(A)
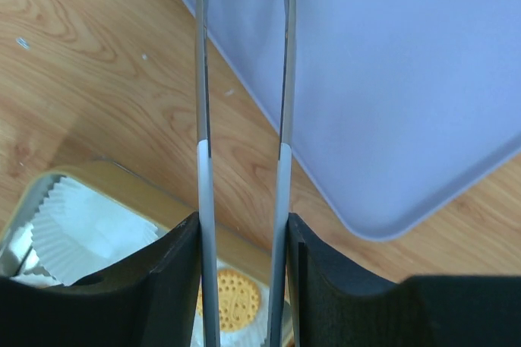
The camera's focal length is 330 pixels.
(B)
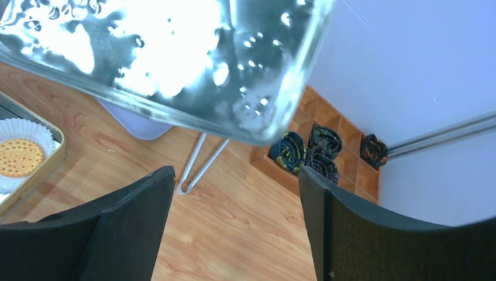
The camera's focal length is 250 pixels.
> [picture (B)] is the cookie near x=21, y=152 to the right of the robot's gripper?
No
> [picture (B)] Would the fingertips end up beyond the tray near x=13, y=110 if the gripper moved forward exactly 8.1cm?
No
